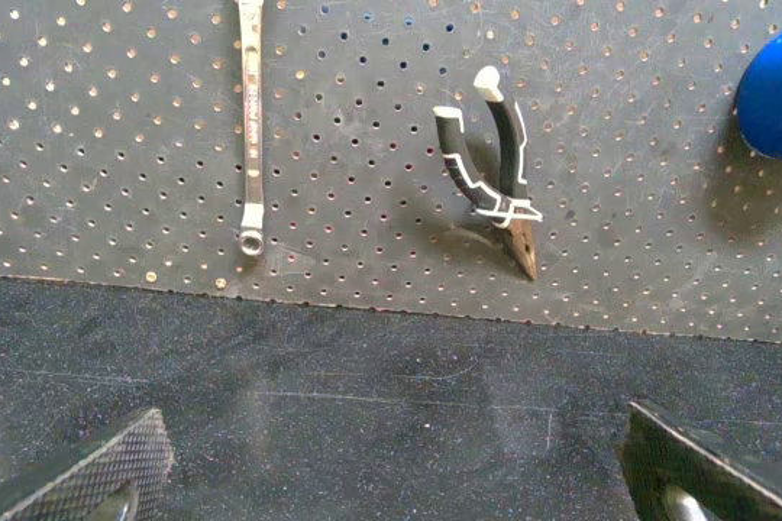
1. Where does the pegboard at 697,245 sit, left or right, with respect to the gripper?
Right, as far as I can tell.
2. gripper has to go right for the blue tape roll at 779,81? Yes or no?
Yes
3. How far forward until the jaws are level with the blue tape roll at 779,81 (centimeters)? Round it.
About 25 cm along the axis.
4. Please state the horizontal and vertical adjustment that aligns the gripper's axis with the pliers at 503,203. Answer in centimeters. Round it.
To line the gripper up with the pliers at 503,203 in its own frame, it should move 6 cm right and 3 cm down.
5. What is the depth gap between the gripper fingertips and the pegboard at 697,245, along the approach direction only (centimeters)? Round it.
Roughly 27 cm.
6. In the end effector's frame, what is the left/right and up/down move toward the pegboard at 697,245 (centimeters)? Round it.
Move the gripper 23 cm right and 8 cm down.
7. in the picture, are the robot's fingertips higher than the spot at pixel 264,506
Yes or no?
Yes.
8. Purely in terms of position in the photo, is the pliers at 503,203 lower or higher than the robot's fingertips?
In the photo, the pliers at 503,203 appears higher than the robot's fingertips.
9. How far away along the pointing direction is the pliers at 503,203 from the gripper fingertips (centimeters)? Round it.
About 22 cm, forward only.
